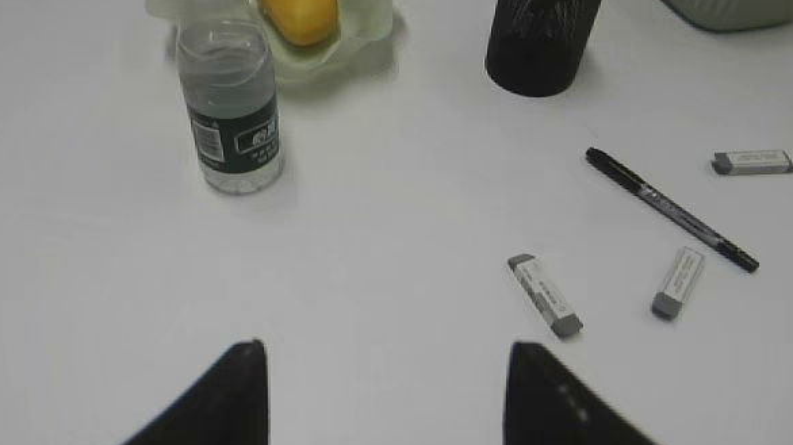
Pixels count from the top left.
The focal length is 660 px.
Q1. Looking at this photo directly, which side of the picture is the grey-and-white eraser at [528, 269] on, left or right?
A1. right

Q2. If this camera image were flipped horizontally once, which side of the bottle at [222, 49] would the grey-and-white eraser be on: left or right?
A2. left

